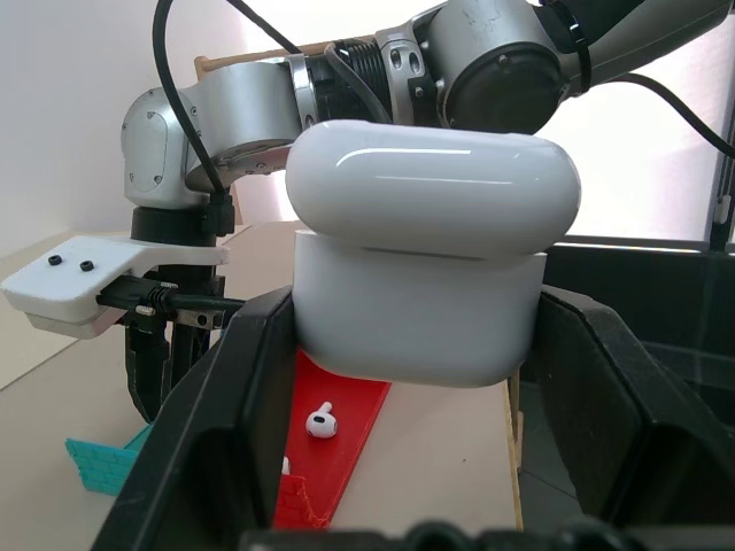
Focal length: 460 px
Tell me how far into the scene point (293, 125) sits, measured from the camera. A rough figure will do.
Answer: I'd say 240 mm.
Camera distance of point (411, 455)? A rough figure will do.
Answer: The depth is 246 mm.
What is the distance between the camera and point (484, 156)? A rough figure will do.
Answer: It's roughly 73 mm from the lens.
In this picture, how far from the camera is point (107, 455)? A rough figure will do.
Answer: Estimated at 229 mm.
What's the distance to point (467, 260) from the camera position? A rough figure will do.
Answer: Close to 83 mm.
